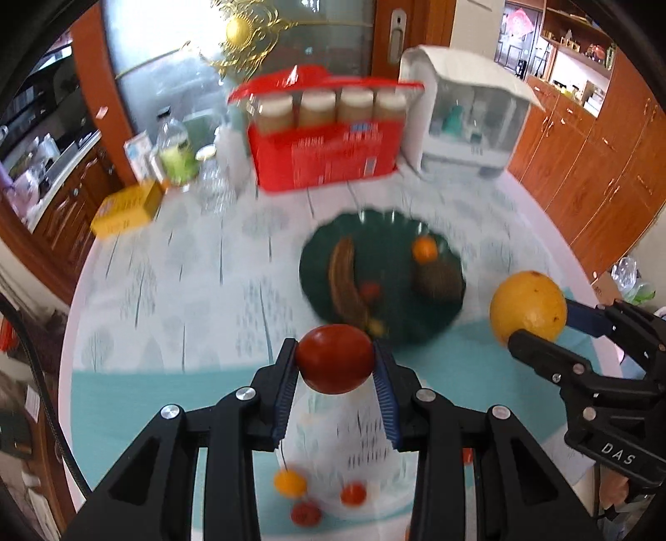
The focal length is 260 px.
Is it more than 0.22 m from the camera to the spot at (311, 109)? (Y/N)
Y
If you measured straight from the spot at (403, 336) to the spot at (203, 265) with a ruler, what would you get? Report lengths in meters. No need to be exact.
about 0.32 m
Is the spot at (403, 336) nearer to the point the photo was taken from than the spot at (479, 169)? (Y/N)
Y
Judging by depth only, is the spot at (439, 388) nearer to the viewer than the spot at (352, 238)? (Y/N)
Y
Estimate how far from the lens the spot at (269, 438) is. Report lengths in meters. No need to be exact.
about 0.06 m
From this vantage point, how far off is the spot at (203, 265)? Report lengths in meters. No need to be exact.
about 0.38 m
The spot at (311, 109) and the spot at (269, 438): distance? Report lengths in meters. No need to be exact.
about 0.41 m
Measure how far the spot at (479, 169) and the spot at (439, 388) are from each other. Report lengths in meters. No need to be exact.
about 0.50 m
